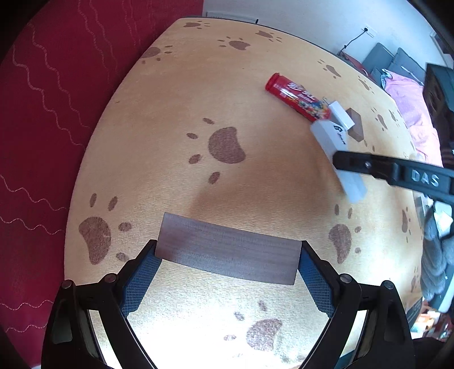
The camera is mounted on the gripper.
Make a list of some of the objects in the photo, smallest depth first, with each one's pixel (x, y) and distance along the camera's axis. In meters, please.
red candy tube: [294, 95]; 0.181 m
small white box: [339, 116]; 0.185 m

